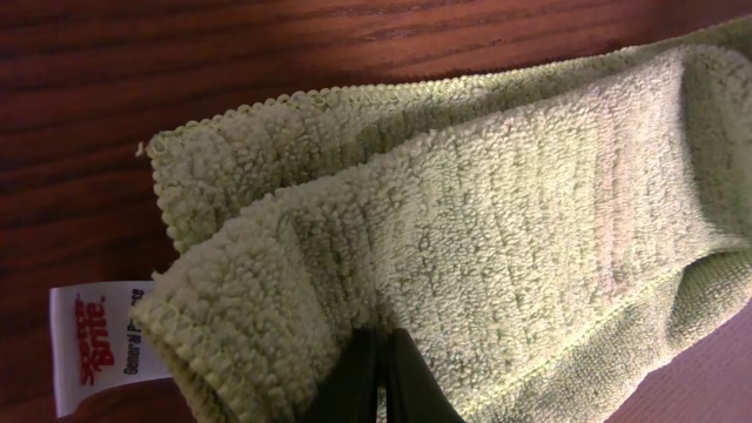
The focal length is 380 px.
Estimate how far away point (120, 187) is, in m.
0.08
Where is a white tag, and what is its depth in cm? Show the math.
Location: (106, 357)
Endpoints: (98, 283), (112, 385)
Size in pixels = sqrt((112 - 98)^2 + (385 - 283)^2) = 103 px
True size: about 2.1 cm
Distance = focal length * true size / size in pixels = 380 * 2.1 / 103 = 7.7 cm
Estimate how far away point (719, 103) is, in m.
0.14
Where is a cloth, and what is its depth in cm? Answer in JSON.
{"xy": [499, 212], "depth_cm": 10.3}
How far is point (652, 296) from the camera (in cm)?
13.6
